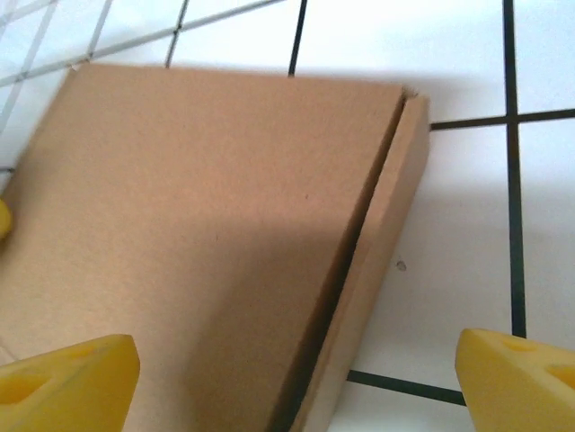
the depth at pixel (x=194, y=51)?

23.4 cm

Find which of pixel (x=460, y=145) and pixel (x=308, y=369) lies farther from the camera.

pixel (x=460, y=145)

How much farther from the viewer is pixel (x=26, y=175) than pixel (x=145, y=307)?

6.3 cm

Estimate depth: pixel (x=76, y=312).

13.5 cm

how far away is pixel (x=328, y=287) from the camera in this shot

9.9 cm

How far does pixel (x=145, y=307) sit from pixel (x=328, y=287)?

6.5 cm

